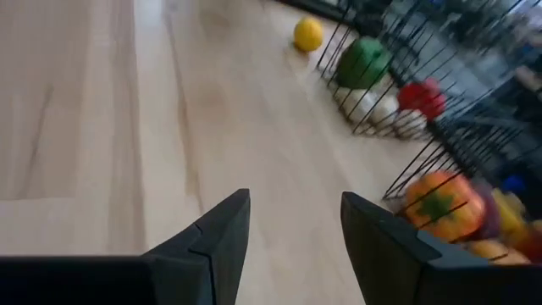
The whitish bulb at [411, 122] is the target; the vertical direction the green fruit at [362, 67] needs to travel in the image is down.
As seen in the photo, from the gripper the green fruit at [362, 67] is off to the right.
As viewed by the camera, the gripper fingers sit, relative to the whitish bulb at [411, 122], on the left.
